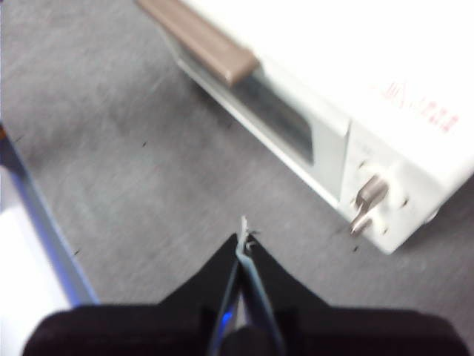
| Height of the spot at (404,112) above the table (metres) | 0.20 |
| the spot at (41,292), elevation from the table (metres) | 0.00 |
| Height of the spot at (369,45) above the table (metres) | 0.20 |
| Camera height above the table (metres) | 0.37 |
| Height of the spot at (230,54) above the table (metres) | 0.19 |
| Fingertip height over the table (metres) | 0.24 |
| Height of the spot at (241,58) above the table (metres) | 0.19 |
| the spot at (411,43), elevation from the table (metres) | 0.20 |
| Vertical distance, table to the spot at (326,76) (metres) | 0.20 |
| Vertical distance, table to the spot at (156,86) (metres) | 0.00 |
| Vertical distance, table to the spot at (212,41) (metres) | 0.19 |
